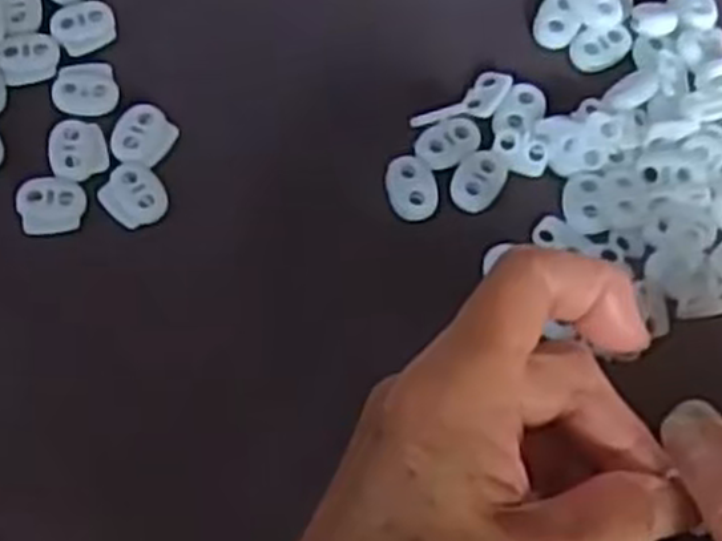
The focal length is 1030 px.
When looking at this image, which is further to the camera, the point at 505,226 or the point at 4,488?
the point at 505,226

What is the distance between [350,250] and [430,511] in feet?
0.373

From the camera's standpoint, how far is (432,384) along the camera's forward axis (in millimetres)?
251

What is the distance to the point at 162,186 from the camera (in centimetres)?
33.8

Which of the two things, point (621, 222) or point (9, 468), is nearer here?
point (9, 468)

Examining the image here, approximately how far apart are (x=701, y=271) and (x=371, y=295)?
10.3 cm

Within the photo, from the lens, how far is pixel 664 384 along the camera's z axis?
0.330 m

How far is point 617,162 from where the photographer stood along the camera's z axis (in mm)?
356

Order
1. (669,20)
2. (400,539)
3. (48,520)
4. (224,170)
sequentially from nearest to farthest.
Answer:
(400,539) → (48,520) → (224,170) → (669,20)

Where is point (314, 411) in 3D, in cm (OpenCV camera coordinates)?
(-1.5, 4.3, 31.6)

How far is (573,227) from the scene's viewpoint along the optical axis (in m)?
0.348

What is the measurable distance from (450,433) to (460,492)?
14 mm

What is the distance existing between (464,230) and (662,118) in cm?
7.6

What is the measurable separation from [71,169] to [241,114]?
0.198 ft

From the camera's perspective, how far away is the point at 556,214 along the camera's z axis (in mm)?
350

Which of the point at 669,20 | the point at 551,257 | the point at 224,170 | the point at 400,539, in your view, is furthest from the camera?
the point at 669,20

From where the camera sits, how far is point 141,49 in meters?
0.359

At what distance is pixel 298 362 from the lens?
32.2cm

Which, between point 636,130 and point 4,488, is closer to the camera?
point 4,488

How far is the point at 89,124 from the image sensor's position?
0.343m

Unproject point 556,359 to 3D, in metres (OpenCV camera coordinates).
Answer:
(0.051, 0.024, 0.287)

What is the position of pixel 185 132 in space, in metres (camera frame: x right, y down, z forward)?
(-0.059, -0.046, 0.347)

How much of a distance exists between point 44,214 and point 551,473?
0.176 m
